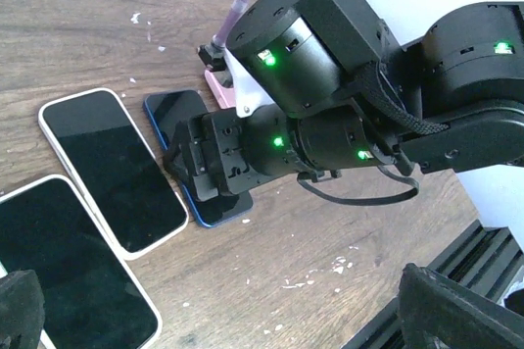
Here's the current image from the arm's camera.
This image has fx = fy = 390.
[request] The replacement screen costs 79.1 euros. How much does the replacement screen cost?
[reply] The replacement screen costs 79.1 euros.
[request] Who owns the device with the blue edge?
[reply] The photo can't show who owns it.
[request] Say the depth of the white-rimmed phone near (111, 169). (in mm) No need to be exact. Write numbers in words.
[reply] Three hundred thirty-one millimetres.
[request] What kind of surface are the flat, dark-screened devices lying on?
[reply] On a wooden tabletop.
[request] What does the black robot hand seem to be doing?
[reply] It seems to be reaching for or gripping a dark device with a blue edge.
